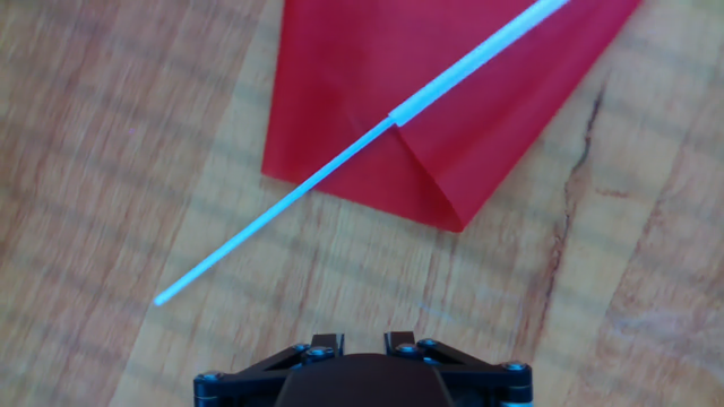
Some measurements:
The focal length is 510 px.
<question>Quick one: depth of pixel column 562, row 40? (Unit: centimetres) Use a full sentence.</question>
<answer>The distance between the lens and pixel column 562, row 40 is 31 centimetres.</answer>
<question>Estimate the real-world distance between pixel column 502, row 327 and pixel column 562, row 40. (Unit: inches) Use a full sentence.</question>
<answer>Measured point to point, pixel column 502, row 327 and pixel column 562, row 40 are 7 inches apart.</answer>
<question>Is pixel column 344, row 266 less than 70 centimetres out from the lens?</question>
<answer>Yes</answer>
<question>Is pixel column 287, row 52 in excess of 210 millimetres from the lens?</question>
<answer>Yes</answer>
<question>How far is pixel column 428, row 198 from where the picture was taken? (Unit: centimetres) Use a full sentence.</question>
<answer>Pixel column 428, row 198 appears at a camera distance of 32 centimetres.</answer>
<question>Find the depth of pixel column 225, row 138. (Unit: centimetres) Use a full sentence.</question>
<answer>The depth of pixel column 225, row 138 is 33 centimetres.</answer>
